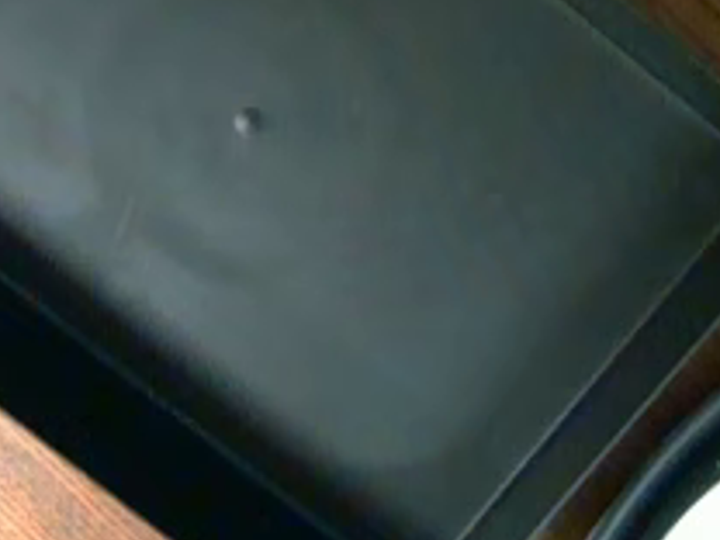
Prompt: Find the distance between the spot at pixel 475,482 and the camera. In cm, please.
Response: 34.2 centimetres

Prompt: How far off is the spot at pixel 707,451 from whoever took this picture? In cm, please.
Response: 30.9 centimetres

Prompt: Let me know the depth of the spot at pixel 344,160. In cm, please.
Response: 33.8 centimetres

Prompt: Is the flat black tray at pixel 237,129 out past 65 centimetres from the camera?
Response: No

Prompt: What depth does the camera see the spot at pixel 666,520 at? In cm, please.
Response: 31.4 centimetres

